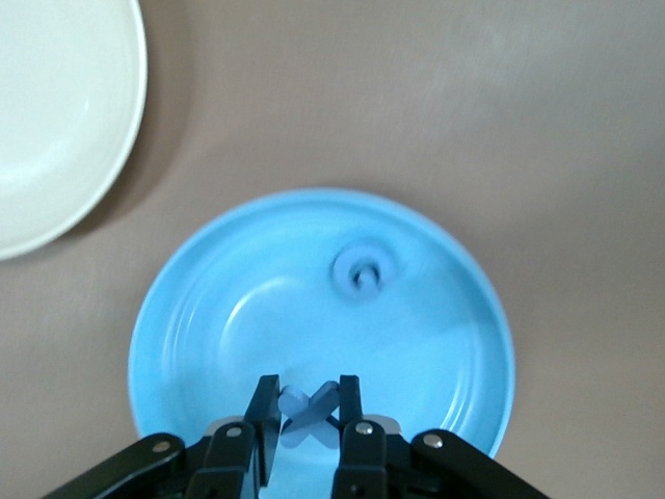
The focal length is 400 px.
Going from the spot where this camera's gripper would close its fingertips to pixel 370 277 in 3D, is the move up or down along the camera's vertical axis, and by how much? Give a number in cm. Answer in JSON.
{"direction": "up", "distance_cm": 4.6}

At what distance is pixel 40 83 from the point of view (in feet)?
0.696

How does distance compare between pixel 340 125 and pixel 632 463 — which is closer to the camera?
pixel 340 125

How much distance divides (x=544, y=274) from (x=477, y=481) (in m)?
0.163

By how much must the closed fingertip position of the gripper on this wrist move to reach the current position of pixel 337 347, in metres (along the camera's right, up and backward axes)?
(0.012, 0.006, -0.061)

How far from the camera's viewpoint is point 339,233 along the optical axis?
0.703 ft

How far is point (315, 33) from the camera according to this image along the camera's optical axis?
210 millimetres

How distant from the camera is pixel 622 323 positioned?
22.8 cm

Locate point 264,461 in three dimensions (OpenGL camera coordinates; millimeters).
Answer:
(-22, -66, -125)

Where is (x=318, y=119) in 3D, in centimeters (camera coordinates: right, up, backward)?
(-0.9, 7.1, -21.6)

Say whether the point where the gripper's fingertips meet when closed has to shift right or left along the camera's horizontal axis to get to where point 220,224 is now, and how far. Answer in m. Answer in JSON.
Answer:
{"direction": "left", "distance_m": 0.046}

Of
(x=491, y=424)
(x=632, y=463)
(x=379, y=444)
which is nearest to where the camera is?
(x=379, y=444)

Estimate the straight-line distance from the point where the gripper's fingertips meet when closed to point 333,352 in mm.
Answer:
62

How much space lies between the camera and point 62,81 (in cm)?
21.1

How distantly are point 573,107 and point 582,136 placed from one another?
16 mm

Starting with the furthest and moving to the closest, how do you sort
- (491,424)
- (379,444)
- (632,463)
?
1. (632,463)
2. (491,424)
3. (379,444)

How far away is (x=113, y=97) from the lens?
20.8cm

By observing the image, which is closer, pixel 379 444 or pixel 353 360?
pixel 379 444

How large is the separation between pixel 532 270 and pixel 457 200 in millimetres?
59

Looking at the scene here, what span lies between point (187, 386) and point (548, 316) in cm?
20.8

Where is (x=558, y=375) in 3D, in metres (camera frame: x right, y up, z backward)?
(0.131, -0.073, -0.233)

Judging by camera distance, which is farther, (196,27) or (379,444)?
(196,27)

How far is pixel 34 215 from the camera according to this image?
21.1 centimetres

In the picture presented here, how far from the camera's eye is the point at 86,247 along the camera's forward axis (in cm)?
22.7

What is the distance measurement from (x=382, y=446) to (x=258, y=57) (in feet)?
0.637

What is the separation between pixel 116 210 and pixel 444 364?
20.2 centimetres

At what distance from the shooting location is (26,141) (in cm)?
21.7
